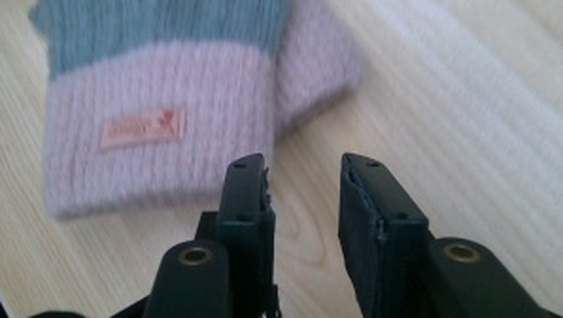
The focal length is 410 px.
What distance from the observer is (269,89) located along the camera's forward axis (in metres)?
0.15

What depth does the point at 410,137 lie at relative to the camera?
154 mm

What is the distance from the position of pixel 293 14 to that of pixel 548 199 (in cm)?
11.5

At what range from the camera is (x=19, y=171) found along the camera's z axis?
17.1 centimetres

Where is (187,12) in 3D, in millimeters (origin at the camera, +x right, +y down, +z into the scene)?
(-37, -58, 160)

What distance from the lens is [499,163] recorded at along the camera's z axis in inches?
5.86

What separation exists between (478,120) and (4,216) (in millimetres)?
194

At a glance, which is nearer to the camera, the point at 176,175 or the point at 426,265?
the point at 426,265

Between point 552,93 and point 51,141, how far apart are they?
18.3cm

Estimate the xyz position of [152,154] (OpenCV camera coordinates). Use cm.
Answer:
(-4.5, -0.2, 14.2)

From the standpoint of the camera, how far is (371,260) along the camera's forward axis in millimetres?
76

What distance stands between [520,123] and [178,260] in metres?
0.14

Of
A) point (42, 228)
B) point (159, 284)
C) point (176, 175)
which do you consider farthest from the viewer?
point (42, 228)

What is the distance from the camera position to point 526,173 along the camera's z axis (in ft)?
0.48

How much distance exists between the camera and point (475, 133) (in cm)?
15.1

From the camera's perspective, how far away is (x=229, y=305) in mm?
61

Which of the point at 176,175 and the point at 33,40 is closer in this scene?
the point at 176,175
